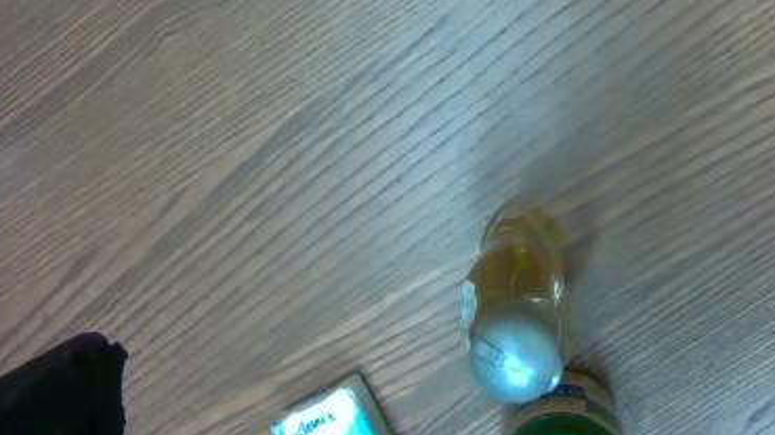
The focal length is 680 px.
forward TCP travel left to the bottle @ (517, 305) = 5 in
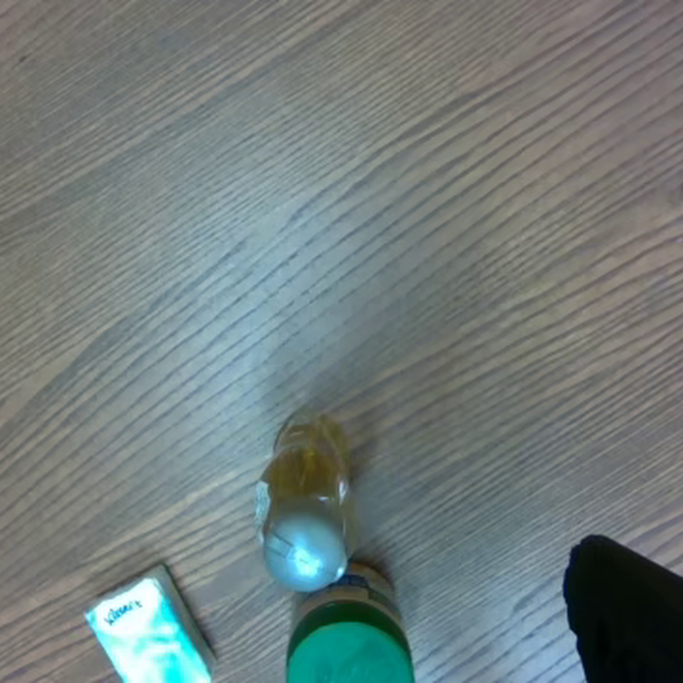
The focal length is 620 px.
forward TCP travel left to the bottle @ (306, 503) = 5 in
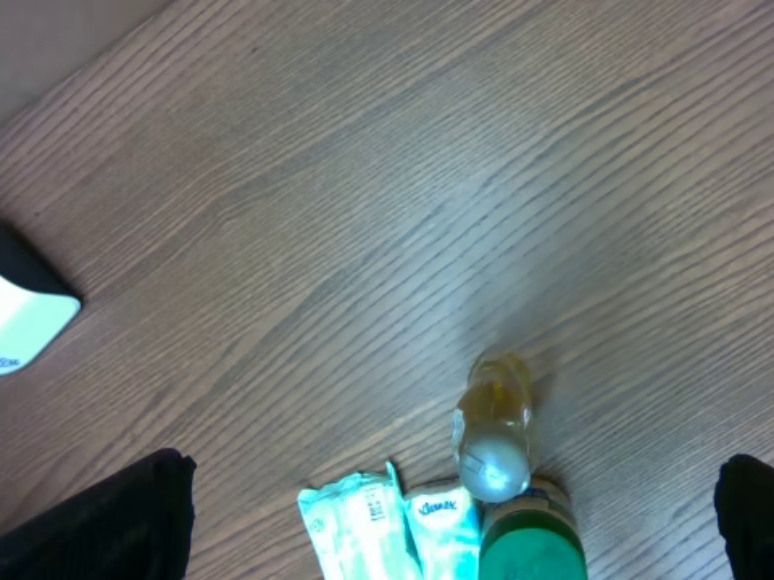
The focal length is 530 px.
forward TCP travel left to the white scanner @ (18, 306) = 10 in
